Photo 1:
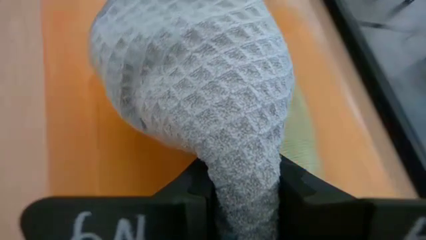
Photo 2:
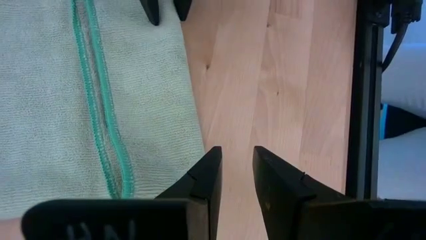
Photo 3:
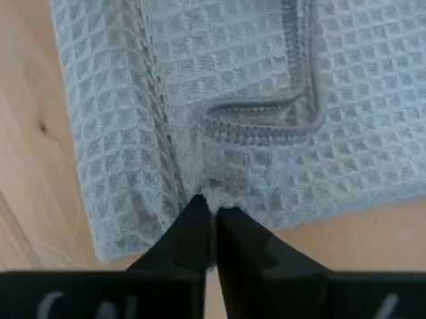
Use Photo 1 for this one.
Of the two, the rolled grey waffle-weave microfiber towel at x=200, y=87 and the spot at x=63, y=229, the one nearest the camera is the spot at x=63, y=229.
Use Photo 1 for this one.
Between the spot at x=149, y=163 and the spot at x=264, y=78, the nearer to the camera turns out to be the spot at x=264, y=78.
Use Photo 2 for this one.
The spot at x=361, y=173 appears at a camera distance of 176 mm.
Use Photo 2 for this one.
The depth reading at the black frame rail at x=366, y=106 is 188 mm.
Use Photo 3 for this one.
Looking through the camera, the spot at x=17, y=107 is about 117 mm away.
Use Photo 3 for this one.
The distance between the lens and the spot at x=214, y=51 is 118 mm.
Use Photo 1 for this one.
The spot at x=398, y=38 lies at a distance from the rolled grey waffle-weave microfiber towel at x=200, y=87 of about 2582 mm.
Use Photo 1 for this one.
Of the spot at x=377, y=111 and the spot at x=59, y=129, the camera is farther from the spot at x=377, y=111.
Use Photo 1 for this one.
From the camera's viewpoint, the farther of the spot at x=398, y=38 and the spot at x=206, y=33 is the spot at x=398, y=38.
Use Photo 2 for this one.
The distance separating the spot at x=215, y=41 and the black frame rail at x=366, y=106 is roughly 144 mm.
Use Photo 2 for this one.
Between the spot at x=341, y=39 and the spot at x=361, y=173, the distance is 126 mm.
